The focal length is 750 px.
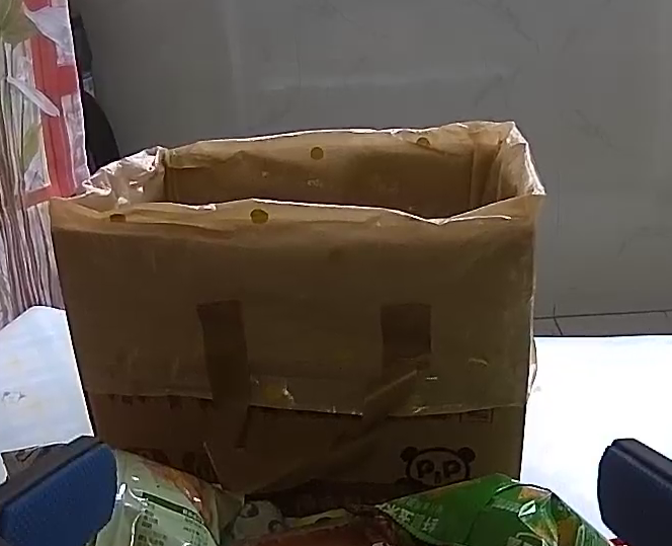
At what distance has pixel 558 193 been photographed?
1564mm

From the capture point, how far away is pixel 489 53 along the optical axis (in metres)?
1.467

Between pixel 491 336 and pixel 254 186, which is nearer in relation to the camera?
pixel 491 336

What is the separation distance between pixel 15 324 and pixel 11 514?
799mm

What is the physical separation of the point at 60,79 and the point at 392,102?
0.764 metres

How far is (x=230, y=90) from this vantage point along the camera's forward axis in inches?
61.62

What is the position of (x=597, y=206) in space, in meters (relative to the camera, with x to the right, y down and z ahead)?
(0.567, -0.146, 1.561)

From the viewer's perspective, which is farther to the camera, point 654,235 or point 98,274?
point 654,235

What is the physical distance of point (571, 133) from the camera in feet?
4.943

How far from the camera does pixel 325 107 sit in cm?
155.7

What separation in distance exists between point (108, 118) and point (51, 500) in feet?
5.361

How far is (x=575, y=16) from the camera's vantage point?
1.411 metres

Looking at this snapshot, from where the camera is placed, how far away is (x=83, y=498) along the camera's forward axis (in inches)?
4.65

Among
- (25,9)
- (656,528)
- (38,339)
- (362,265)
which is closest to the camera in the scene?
(656,528)

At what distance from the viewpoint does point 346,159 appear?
59.5 centimetres

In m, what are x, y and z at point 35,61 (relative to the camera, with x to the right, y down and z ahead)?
(-0.394, -0.275, 0.902)

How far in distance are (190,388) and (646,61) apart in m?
1.306

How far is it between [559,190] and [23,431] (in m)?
1.253

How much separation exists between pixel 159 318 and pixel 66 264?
69 millimetres

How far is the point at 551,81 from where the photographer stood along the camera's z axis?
4.828ft

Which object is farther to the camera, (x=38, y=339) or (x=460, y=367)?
(x=38, y=339)

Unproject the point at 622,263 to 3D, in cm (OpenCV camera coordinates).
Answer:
(64.3, -2.1, 160.5)

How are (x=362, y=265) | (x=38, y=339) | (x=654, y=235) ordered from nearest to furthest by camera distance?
(x=362, y=265), (x=38, y=339), (x=654, y=235)
